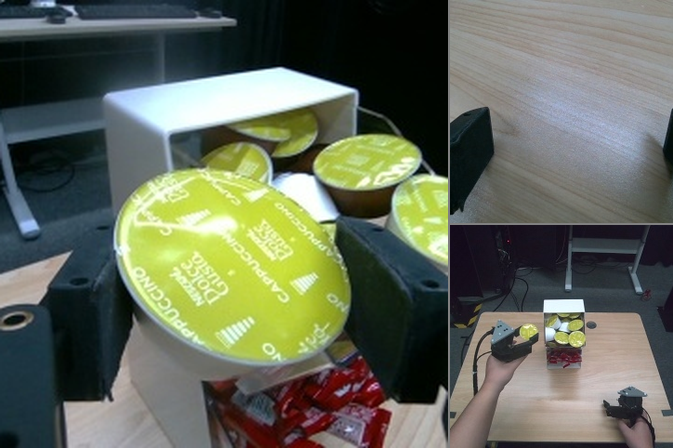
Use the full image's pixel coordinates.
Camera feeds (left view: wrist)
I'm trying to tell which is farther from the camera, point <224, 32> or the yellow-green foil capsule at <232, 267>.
point <224, 32>
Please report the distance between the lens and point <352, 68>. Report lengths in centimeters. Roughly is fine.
136 cm
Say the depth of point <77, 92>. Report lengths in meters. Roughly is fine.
1.80 m
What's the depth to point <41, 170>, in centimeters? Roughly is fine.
193 cm
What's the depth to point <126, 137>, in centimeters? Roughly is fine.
21 cm
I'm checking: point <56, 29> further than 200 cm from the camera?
nope
